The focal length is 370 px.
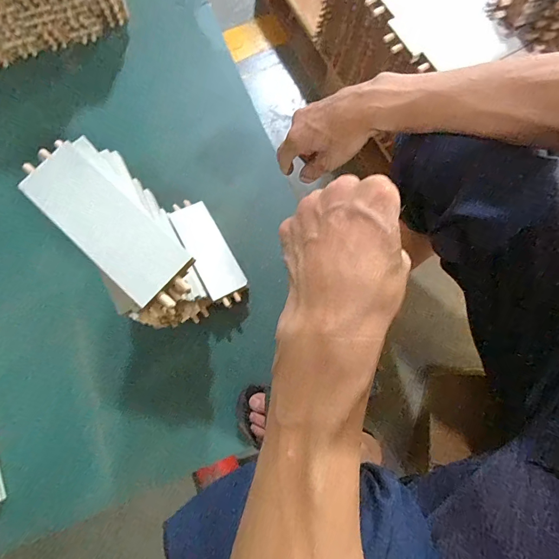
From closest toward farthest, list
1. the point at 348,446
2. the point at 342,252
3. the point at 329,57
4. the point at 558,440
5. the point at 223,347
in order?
the point at 348,446 < the point at 342,252 < the point at 558,440 < the point at 223,347 < the point at 329,57

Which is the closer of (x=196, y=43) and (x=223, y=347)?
(x=223, y=347)

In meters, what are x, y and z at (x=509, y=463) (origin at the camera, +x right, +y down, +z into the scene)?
(0.217, 0.173, 0.346)

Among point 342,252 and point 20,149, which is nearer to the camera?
point 342,252

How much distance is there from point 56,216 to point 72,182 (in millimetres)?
37

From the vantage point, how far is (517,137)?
12.11 inches

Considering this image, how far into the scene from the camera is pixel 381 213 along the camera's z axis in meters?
0.20

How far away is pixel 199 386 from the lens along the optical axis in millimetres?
645

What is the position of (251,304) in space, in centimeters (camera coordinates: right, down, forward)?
(-5.0, 4.5, 66.3)

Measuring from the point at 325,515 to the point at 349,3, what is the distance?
0.73 meters

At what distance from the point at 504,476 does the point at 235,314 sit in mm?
449

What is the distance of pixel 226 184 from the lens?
73.0 centimetres

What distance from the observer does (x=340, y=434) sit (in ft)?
0.58

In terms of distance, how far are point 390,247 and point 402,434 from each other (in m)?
0.62

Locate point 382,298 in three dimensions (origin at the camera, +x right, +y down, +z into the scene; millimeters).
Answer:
(54, 10, 193)

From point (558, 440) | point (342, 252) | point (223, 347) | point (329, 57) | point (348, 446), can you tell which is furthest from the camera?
point (329, 57)

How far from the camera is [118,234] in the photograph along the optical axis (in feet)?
1.12

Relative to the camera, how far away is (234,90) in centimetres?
78.4

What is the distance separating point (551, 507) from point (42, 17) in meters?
1.08

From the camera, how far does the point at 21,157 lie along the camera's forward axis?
0.78 metres

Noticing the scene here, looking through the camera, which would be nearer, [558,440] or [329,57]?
[558,440]

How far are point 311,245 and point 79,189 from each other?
0.26 m

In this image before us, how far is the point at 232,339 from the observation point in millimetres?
661
